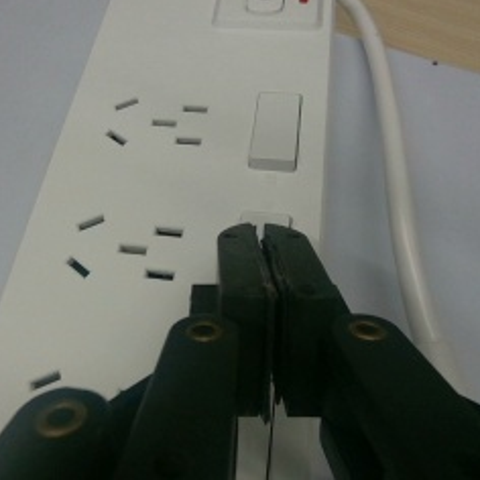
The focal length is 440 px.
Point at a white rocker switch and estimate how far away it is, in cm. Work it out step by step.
Position in the image: (271, 143)
Endpoints: (253, 129), (298, 133)
Size in the image = √((298 − 253)² + (133 − 129)²) = 45 px
Real size ≈ 1.3 cm
Distance = focal length × real size ÷ size in the image = 440 × 1.3 ÷ 45 = 12.7 cm
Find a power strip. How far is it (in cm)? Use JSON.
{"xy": [188, 157], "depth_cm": 13.3}
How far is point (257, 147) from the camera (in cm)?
13.1
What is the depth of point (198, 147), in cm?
13.4
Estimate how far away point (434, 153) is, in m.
0.152
